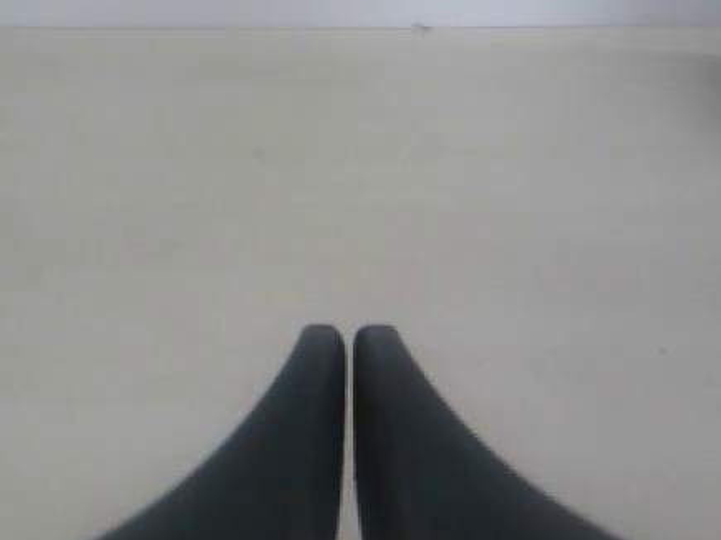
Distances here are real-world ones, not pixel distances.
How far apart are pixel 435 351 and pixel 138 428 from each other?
133 millimetres

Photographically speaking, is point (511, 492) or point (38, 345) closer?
point (511, 492)

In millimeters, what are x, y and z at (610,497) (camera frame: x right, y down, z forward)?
(93, 84, 316)

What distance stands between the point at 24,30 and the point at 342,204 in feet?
1.279

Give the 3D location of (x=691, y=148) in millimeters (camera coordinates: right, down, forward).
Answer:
(206, -76, 506)

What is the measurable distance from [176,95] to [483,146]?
22.8 centimetres

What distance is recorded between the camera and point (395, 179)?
488 mm

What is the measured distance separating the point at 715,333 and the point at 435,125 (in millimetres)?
233

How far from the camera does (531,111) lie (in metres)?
0.553

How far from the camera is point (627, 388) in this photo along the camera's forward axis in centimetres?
35.8

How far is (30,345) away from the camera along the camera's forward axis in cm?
38.9

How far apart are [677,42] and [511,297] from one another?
35.1 cm

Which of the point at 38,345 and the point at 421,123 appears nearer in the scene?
the point at 38,345

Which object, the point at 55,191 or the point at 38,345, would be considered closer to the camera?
the point at 38,345

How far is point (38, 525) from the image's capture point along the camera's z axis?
315mm

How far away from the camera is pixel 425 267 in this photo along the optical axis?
42.3 cm

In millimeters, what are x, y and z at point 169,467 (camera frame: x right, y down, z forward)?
(-75, 78, 332)

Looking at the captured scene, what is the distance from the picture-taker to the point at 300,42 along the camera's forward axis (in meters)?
0.656

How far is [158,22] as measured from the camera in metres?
0.679

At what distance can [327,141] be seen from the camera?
0.528m

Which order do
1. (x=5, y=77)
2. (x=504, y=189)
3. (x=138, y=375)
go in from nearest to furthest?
(x=138, y=375), (x=504, y=189), (x=5, y=77)

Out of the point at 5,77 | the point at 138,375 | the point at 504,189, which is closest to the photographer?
the point at 138,375

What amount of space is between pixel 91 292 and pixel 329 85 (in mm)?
258
